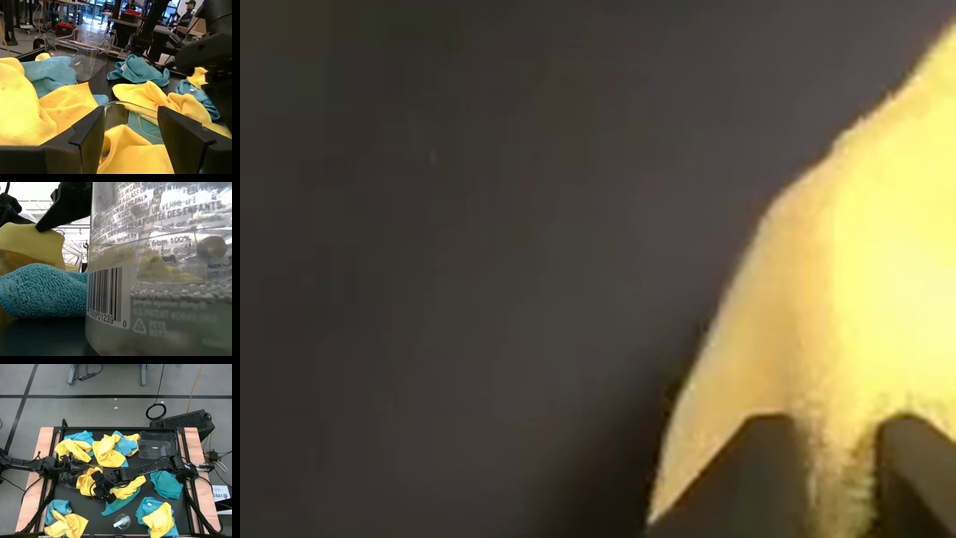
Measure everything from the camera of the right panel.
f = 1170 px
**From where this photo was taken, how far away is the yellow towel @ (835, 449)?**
9.7 centimeters, roughly.

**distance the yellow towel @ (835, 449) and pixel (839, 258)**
About 2.0 centimeters apart.

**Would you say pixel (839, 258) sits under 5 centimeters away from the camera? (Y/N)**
N.

